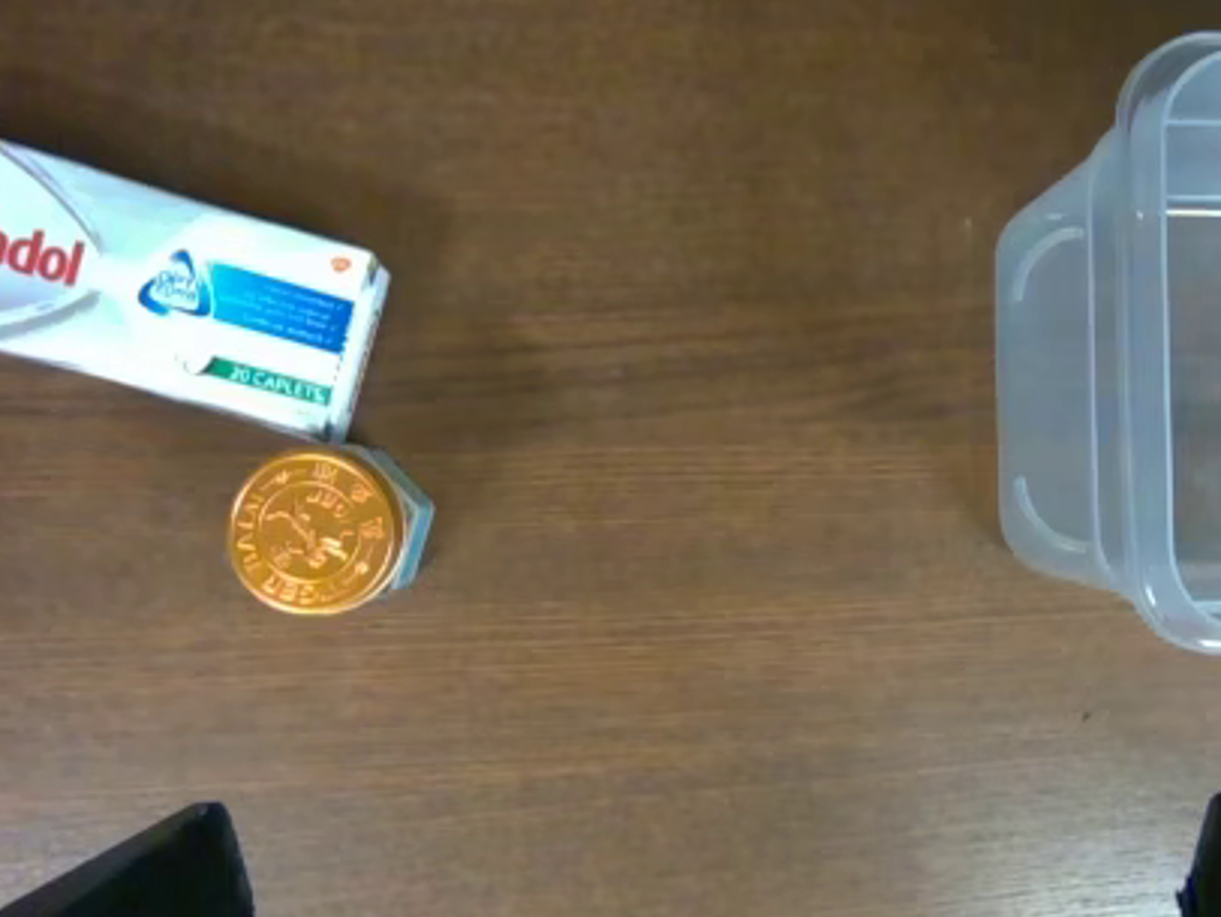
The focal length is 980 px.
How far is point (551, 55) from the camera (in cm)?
28.6
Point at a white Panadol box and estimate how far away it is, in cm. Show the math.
Pixel: (19, 254)
Edge pixels: (84, 370), (138, 185)
Span in pixels = √((138 - 84)² + (370 - 185)²) = 193 px
Real span ≈ 4.8 cm
Distance = focal length × real span / span in pixels = 980 × 4.8 / 193 = 24.4 cm
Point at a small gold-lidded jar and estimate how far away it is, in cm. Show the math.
Pixel: (326, 509)
Edge pixels: (330, 449), (330, 611)
Span in pixels = 611 - 449 = 162 px
Real span ≈ 3.8 cm
Distance = focal length × real span / span in pixels = 980 × 3.8 / 162 = 23.0 cm
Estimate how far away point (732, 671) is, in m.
0.294
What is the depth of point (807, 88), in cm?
29.6
